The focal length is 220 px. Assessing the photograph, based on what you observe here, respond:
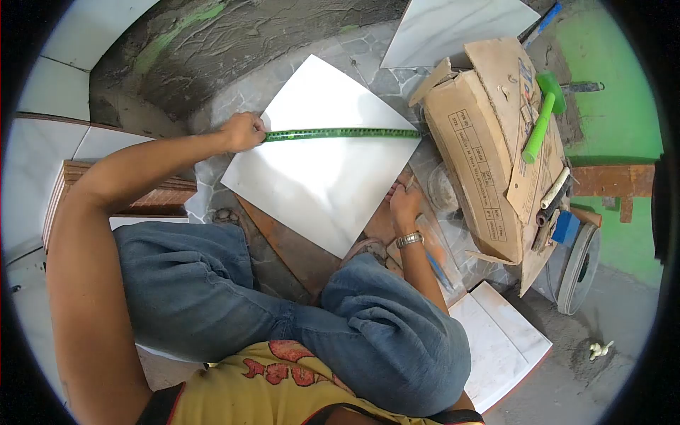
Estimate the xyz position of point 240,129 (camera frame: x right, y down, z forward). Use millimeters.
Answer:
(-180, -154, 357)

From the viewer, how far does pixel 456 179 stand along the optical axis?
0.43m

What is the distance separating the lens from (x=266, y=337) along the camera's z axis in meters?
0.35

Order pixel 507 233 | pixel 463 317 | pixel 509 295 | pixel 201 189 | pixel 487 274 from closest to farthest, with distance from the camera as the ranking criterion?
1. pixel 507 233
2. pixel 201 189
3. pixel 463 317
4. pixel 487 274
5. pixel 509 295

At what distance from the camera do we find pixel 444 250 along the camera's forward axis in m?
0.61

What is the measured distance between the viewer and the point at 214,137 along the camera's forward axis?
0.984ft

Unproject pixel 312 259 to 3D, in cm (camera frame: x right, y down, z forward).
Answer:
(-6.6, 12.6, 57.1)

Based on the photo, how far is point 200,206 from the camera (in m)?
0.51

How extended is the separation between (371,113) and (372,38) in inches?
9.84

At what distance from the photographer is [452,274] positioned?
2.019 ft

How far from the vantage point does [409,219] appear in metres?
0.44

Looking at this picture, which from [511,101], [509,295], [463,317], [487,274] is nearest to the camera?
[511,101]

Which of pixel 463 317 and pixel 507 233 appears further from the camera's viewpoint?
pixel 463 317

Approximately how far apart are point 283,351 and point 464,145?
46.1 centimetres

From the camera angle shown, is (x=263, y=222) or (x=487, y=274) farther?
(x=487, y=274)

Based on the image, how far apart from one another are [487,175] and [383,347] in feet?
1.14

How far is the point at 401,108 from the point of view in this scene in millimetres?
524

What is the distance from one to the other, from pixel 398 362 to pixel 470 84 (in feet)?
1.33

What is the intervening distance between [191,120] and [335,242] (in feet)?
1.70

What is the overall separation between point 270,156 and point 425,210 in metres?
0.44

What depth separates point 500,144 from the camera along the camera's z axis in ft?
0.96

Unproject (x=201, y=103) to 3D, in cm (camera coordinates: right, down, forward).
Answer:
(-35.7, -28.6, 44.0)
